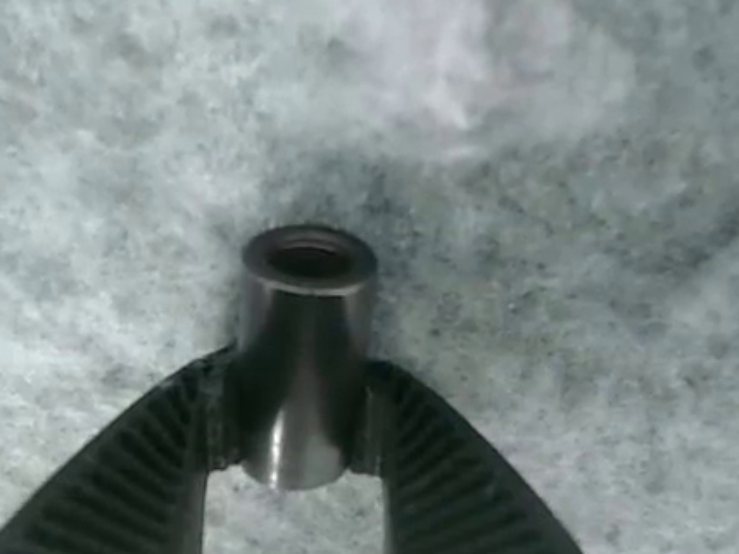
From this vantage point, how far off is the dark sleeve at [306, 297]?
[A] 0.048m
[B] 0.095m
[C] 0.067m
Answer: B
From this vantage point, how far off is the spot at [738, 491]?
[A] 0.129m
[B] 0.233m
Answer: A
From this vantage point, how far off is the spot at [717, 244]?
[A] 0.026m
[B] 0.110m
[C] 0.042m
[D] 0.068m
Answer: B
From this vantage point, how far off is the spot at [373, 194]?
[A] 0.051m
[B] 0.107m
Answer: B
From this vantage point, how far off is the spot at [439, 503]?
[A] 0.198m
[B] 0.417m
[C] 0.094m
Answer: C
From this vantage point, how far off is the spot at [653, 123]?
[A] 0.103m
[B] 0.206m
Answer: A
